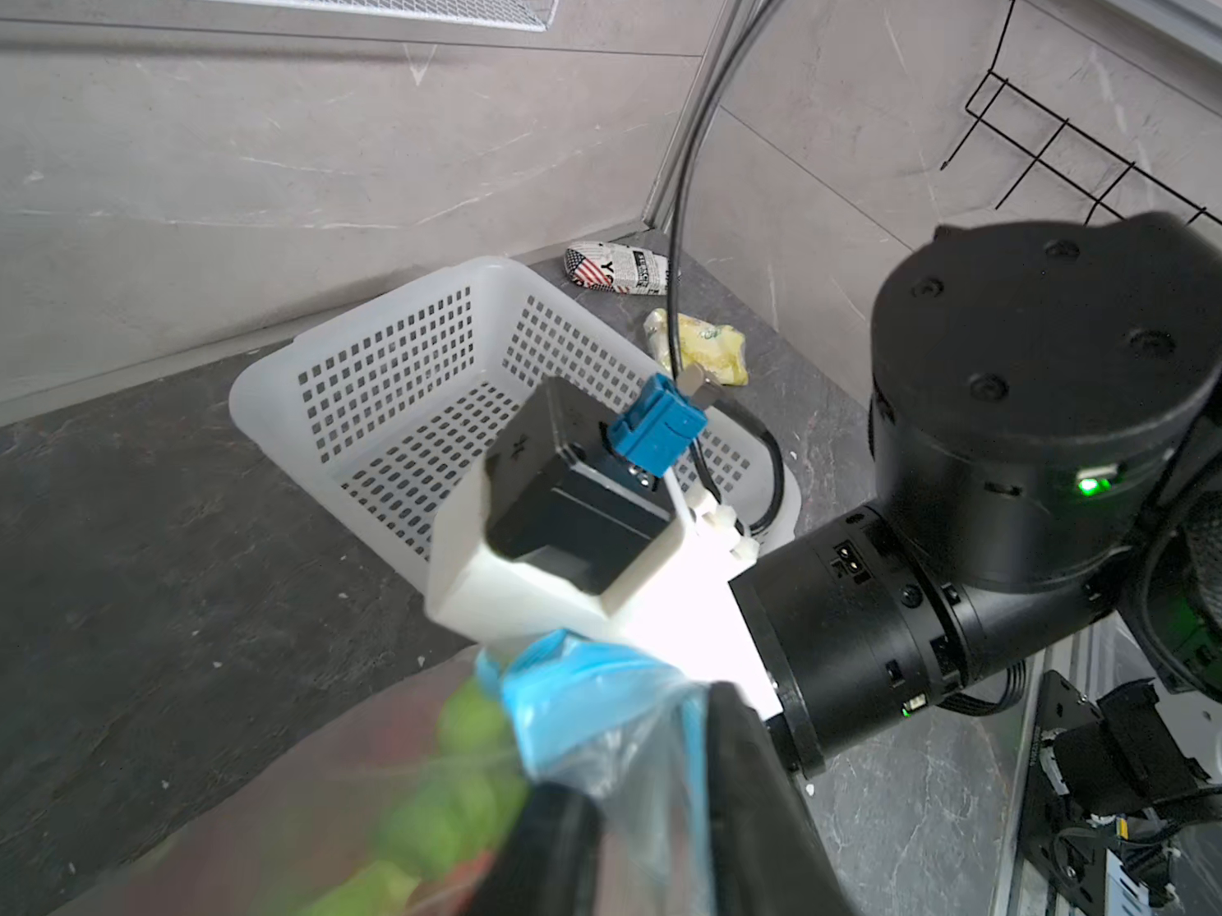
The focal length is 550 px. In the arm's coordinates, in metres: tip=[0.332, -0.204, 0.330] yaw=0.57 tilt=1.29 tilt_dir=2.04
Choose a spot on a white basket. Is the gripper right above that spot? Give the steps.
White basket: pixel (389, 396)
Spot straight below the gripper: (653, 722)
Offset right in the image ≈ -0.134 m
Offset up in the image ≈ 0.295 m
Image right, in the arm's axes = (cos(yaw), sin(yaw)) = (cos(0.57), sin(0.57)) = (0.842, 0.540)
Image up, in the arm's axes = (-sin(yaw), cos(yaw)) = (-0.540, 0.842)
Move = offset right × image right + offset up × image up = -0.134 × (0.842, 0.540) + 0.295 × (-0.540, 0.842) = (-0.272, 0.176) m
New position = tip + move = (0.332, -0.204) + (-0.272, 0.176) = (0.060, -0.028) m
Length of the move = √((-0.272)² + 0.176²) = 0.324 m
Lined up (within 0.02 m)? 0.324 ≥ 0.02, so no
